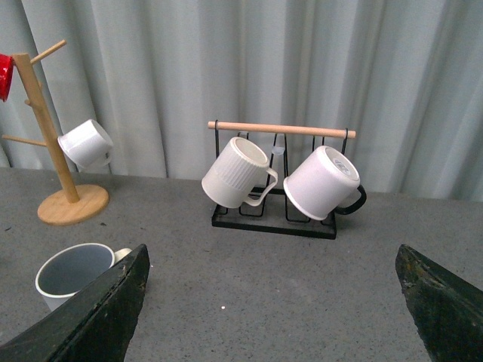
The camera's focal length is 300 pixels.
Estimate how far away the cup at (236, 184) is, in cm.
50.7
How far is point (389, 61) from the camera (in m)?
0.562
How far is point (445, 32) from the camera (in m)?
0.520
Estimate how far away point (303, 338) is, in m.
0.372
